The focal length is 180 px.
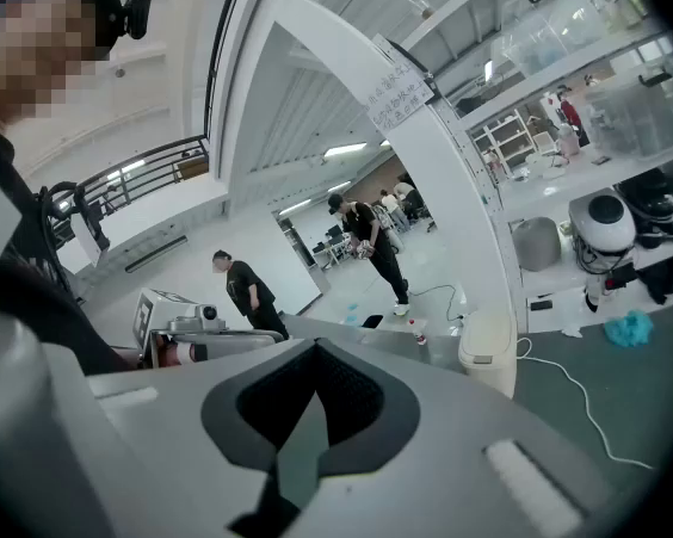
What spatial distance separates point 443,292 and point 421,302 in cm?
28.7

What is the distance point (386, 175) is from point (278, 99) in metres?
3.966

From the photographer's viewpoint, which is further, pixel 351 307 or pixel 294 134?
pixel 351 307

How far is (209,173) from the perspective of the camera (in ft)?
7.179

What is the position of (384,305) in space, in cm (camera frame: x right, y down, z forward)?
(71.3, 54.7, 262.7)

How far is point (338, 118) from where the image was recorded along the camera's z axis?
2368mm

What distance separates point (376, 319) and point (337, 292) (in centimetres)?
233.5

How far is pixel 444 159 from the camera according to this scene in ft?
1.943

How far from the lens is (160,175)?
1.790 m

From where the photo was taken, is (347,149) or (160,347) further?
(347,149)

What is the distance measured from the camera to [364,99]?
0.610 meters

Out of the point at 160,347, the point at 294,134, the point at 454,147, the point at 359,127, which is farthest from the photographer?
the point at 359,127

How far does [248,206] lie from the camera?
3697 mm

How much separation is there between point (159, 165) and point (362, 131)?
3913 mm

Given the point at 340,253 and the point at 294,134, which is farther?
the point at 340,253

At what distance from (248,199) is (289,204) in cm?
122.2

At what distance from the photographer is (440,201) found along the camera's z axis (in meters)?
0.699

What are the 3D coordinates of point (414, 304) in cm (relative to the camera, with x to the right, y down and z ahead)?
(100.1, 46.5, 223.5)

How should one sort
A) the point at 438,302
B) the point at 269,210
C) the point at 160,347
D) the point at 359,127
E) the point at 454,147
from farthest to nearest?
1. the point at 269,210
2. the point at 359,127
3. the point at 438,302
4. the point at 454,147
5. the point at 160,347

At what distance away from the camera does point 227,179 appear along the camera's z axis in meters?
2.085

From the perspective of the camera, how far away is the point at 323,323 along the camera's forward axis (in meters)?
2.492

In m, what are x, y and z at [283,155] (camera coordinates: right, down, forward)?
(-0.904, -1.979, 2.695)

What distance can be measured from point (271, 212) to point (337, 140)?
2.216 m
